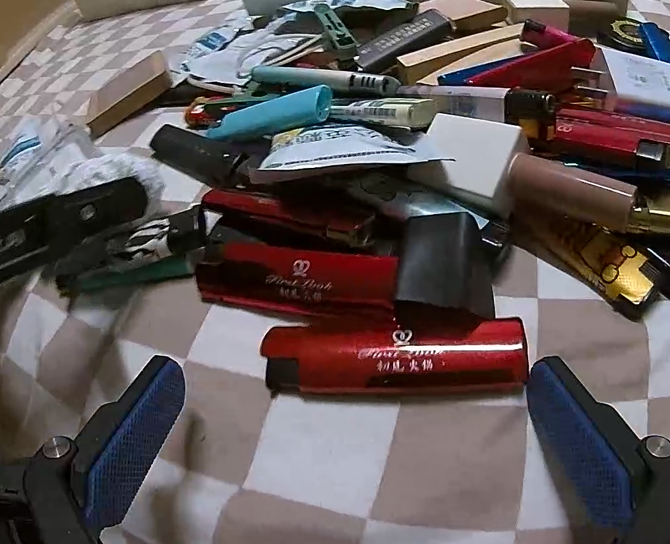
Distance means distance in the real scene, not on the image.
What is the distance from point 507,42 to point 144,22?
453 mm

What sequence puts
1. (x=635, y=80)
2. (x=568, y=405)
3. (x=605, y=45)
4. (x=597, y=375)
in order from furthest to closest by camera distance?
(x=605, y=45) > (x=635, y=80) > (x=597, y=375) > (x=568, y=405)

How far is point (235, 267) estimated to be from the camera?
14.5 cm

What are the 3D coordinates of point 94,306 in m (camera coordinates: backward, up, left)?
(-0.165, -0.018, 0.111)

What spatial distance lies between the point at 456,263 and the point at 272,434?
0.076 m

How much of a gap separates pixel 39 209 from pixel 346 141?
0.366ft

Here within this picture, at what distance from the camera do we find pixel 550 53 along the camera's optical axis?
0.153m

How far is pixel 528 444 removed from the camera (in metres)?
0.096

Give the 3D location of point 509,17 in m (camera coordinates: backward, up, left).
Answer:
(-0.205, 0.162, -0.111)

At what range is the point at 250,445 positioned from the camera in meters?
0.117

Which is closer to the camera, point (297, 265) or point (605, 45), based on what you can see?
point (297, 265)

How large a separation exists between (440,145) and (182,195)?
0.130 m

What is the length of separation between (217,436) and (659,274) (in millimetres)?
157

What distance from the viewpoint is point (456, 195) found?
0.450 ft

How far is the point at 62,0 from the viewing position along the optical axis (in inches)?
26.84

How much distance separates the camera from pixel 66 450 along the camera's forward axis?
2.64 inches

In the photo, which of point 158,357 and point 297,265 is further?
point 297,265

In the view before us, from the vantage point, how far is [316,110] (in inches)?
6.58

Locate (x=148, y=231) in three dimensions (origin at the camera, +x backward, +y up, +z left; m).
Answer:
(-0.158, 0.016, 0.079)

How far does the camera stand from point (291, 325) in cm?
13.9

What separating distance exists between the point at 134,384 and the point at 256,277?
6.1 centimetres

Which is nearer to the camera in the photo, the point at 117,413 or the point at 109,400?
the point at 117,413

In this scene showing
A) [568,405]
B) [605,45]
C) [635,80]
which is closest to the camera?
[568,405]
